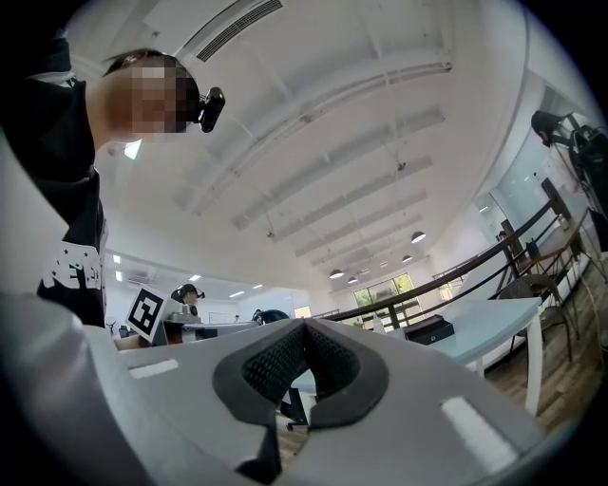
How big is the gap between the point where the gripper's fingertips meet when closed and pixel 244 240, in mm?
4193

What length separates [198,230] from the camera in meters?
2.803

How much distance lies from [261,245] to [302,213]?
65.25 inches

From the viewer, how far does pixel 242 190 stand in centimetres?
278.2

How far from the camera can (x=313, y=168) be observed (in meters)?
2.773

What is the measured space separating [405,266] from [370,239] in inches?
101.45

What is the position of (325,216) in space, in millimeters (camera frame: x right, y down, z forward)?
(686, -901, 4269)

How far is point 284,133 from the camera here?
1825 mm

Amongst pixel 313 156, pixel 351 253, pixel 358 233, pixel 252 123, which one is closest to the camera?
pixel 252 123

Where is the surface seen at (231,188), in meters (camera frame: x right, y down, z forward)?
(-1.462, -1.193, 2.648)

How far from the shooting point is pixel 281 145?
2.177m

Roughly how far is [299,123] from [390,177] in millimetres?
3004

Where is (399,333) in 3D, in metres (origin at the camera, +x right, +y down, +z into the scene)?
(0.740, 0.667, 0.877)

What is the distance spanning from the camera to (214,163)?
6.379 ft

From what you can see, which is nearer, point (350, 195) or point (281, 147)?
point (281, 147)

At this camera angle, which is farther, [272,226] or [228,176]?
[272,226]

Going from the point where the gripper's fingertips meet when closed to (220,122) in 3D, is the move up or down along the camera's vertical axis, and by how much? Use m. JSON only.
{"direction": "up", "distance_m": 1.785}

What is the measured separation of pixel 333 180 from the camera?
3276 millimetres

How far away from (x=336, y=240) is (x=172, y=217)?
529.0 centimetres

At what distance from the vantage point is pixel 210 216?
306.8 cm

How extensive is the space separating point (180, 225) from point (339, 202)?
4011 mm

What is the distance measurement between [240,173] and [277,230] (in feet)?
8.172

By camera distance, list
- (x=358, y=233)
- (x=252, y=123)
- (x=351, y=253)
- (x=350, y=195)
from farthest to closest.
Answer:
(x=351, y=253) → (x=358, y=233) → (x=350, y=195) → (x=252, y=123)

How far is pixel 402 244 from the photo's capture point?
6631 mm

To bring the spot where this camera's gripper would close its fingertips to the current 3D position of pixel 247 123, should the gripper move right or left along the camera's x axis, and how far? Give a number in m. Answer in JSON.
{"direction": "left", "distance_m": 0.777}

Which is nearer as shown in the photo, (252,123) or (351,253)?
(252,123)

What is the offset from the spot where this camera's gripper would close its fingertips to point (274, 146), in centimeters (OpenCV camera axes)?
(-44.0, -161.6, 184.9)
